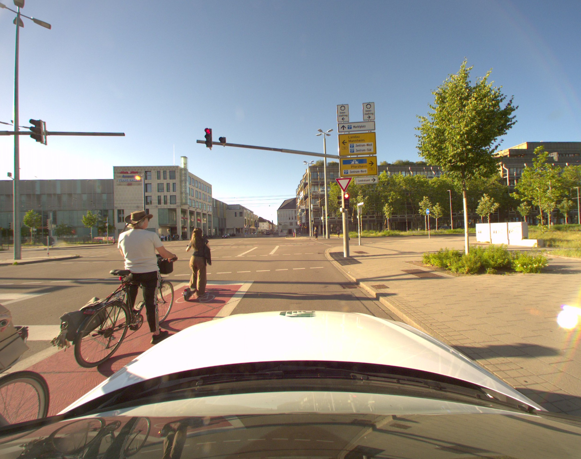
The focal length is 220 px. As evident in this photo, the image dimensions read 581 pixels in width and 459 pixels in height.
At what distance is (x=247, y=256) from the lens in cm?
1249

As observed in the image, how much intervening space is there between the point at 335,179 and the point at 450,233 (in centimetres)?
2832

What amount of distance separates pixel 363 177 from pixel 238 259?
25.1 feet

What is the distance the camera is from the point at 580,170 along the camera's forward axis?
6005 centimetres

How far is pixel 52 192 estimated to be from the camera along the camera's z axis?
194ft

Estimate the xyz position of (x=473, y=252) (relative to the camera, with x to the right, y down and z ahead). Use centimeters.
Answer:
(644, 88, 785)

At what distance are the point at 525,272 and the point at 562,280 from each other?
919 mm

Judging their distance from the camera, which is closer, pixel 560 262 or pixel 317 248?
pixel 560 262

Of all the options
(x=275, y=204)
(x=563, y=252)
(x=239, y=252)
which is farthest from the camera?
(x=275, y=204)

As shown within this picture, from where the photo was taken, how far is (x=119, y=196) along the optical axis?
60.4 meters

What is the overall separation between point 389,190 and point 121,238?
203 ft

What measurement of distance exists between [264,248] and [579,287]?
15.8 metres

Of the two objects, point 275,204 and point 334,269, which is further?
point 275,204

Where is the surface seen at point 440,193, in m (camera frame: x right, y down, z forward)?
(46.03, -10.87, 68.72)

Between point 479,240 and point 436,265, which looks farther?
point 479,240

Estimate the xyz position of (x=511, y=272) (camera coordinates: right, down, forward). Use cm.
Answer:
(592, 119, 593)

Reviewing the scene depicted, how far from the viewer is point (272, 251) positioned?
1498 centimetres

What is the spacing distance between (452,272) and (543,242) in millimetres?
11930

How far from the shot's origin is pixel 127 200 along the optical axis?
60.5 metres

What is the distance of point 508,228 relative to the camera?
1404cm

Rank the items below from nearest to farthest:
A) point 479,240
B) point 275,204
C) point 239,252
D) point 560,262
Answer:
point 560,262 → point 239,252 → point 479,240 → point 275,204

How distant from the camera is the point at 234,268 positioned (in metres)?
8.82

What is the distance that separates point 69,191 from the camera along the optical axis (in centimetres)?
5941
